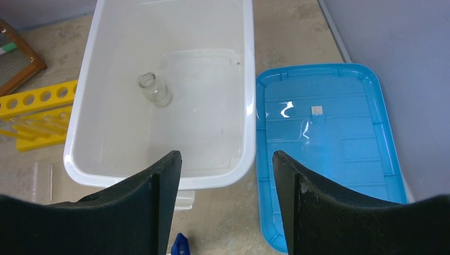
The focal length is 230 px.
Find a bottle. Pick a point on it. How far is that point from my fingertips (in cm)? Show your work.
Where the fingertips would meet: at (226, 155), depth ≈ 15.0 cm
Bottle: at (156, 92), depth ≈ 41.8 cm
Ahead = object depth - fingertip depth = 41.8 - 15.0 = 26.8 cm
Right of the fingertips ≈ -13.1 cm
Down from the fingertips ≈ -8.5 cm
Distance = sqrt(ahead^2 + right^2 + down^2) = sqrt(26.8^2 + (-13.1)^2 + (-8.5)^2) = 31.0 cm
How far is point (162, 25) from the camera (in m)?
0.436
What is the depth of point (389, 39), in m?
0.396
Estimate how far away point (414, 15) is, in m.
0.337
